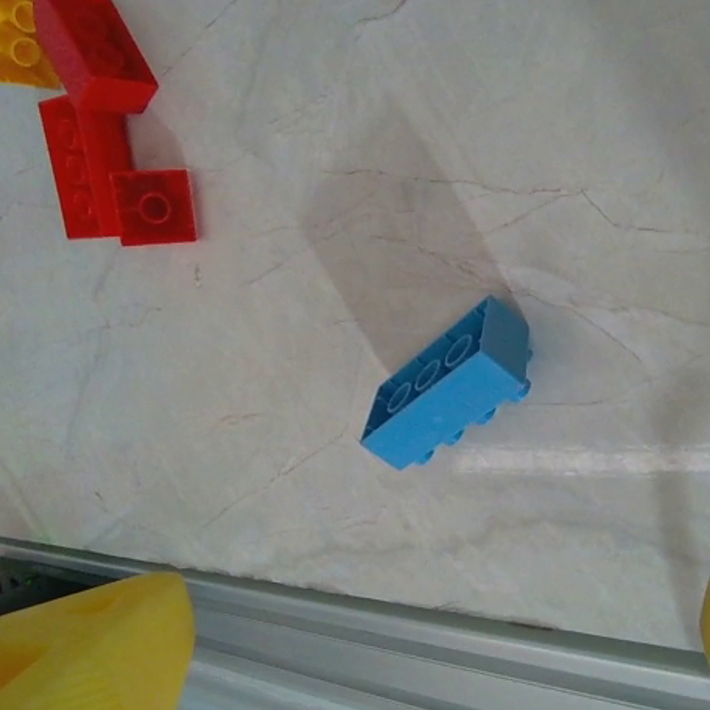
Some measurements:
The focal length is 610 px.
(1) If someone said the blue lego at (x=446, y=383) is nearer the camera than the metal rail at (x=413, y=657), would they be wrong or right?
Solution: right
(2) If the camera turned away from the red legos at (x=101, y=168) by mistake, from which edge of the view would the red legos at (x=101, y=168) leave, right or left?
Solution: left
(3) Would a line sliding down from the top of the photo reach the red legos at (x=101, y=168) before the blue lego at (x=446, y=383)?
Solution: yes
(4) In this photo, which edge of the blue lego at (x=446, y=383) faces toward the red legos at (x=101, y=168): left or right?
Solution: left
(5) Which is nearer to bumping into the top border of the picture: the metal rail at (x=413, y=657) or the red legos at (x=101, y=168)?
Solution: the red legos
